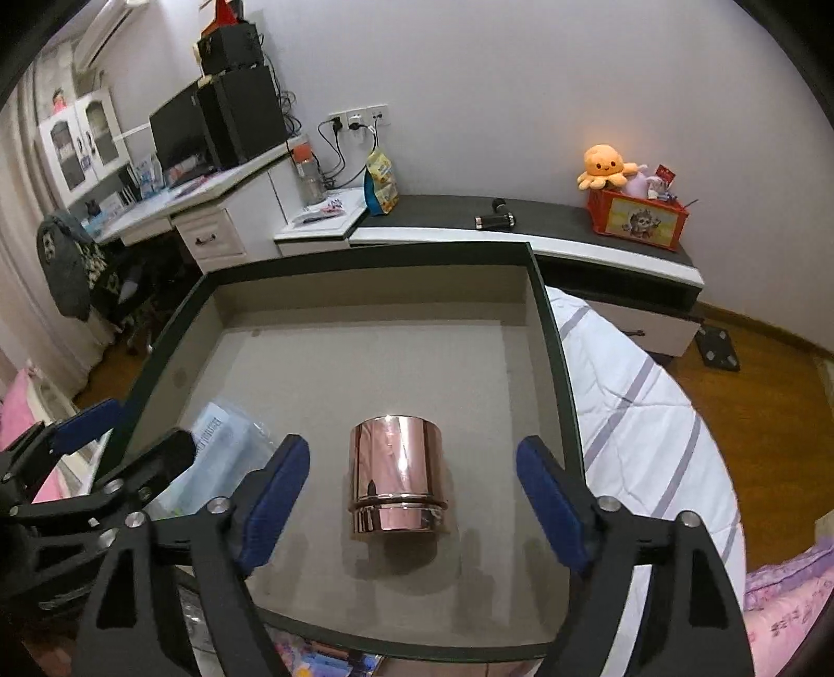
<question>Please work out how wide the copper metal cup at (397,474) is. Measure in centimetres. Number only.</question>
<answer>4.2</answer>
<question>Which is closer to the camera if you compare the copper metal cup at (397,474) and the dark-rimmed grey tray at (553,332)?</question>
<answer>copper metal cup</answer>
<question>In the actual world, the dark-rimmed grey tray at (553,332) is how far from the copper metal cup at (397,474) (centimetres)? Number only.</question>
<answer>10.4</answer>
